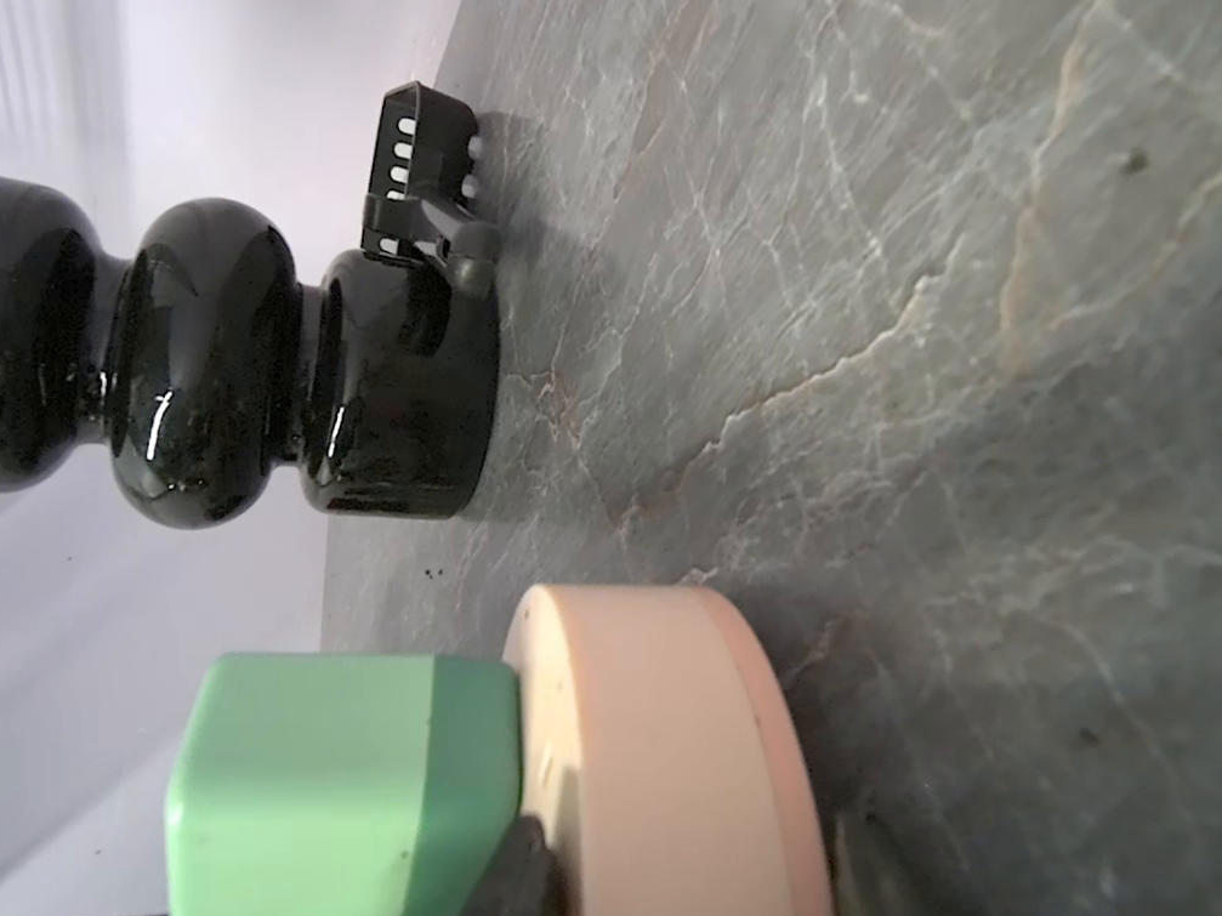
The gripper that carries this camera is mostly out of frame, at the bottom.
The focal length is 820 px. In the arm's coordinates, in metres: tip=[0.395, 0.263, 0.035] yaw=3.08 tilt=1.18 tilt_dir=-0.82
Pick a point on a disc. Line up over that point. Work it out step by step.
Disc: pixel (687, 834)
Spot straight below the gripper: (871, 842)
Error right in the picture ≈ 0.017 m (measured parallel to the ground, though from here the point appears left of the landing spot)
Error up in the picture ≈ 0.009 m
Picture right, in the arm's axes = (cos(yaw), sin(yaw)) = (cos(3.08), sin(3.08)) = (-0.998, 0.062)
Picture up, in the arm's axes = (-sin(yaw), cos(yaw)) = (-0.062, -0.998)
Move = error right · picture right + error up · picture up = 0.017 · (-0.998, 0.062) + 0.009 · (-0.062, -0.998) = (-0.018, -0.008) m
Target = tip + move = (0.395, 0.263) + (-0.018, -0.008) = (0.377, 0.255) m
Length of the move = √((-0.018)² + (-0.008)²) = 0.01970 m
Already lined up (within 0.02 m)? 0.01970 < 0.02, so yes
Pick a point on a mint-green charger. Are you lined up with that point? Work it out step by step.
Mint-green charger: pixel (334, 807)
Spot straight below the gripper: (871, 842)
Error right in the picture ≈ -0.023 m
Error up in the picture ≈ 0.006 m
Picture right, in the arm's axes = (cos(yaw), sin(yaw)) = (cos(3.08), sin(3.08)) = (-0.998, 0.062)
Picture up, in the arm's axes = (-sin(yaw), cos(yaw)) = (-0.062, -0.998)
Move = error right · picture right + error up · picture up = -0.023 · (-0.998, 0.062) + 0.006 · (-0.062, -0.998) = (0.023, -0.007) m
Target = tip + move = (0.395, 0.263) + (0.023, -0.007) = (0.418, 0.256) m
Length of the move = √(0.023² + (-0.007)²) = 0.024 m
Lined up (within 0.02 m)? 0.024 ≥ 0.02, so no
